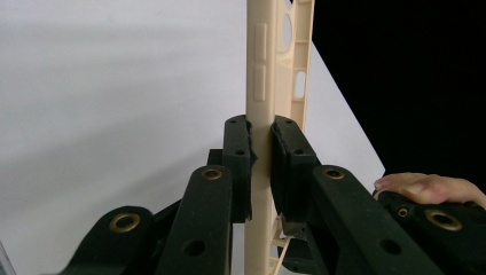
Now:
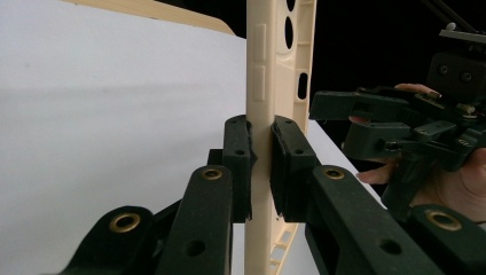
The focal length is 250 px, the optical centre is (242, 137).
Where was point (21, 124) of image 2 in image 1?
[14, 51]
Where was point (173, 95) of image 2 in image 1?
[185, 29]
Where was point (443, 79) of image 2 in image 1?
moved
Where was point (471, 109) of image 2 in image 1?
out of view
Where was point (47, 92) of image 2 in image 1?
[40, 12]
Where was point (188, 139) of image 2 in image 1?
[199, 82]
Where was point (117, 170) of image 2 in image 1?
[125, 112]
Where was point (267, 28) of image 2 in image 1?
moved
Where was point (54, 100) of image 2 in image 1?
[50, 23]
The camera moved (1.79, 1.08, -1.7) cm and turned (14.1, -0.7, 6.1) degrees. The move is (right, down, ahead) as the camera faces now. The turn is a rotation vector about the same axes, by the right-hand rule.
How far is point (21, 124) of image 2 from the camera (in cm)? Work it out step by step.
In image 1: (14, 51)
Lens distortion: small
With the camera's turn undone = (14, 51) rotated by (-14.1, 0.7, -6.1) degrees = (24, 139)
Shift in y = 139 − 124 = 15 px
Pixels from centre = 139 − 137 = 2 px
Depth = (focal length × move down − pixels from centre × move ahead) / shift = (250 × 1.08 − 2 × (-1.7)) / 15 = (270 − (-3.4)) / 15 = 273.4 / 15 = 18.2 cm
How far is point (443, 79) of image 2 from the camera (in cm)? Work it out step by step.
In image 1: it moved, so can't triangulate
Depth ≈ 20.4 cm
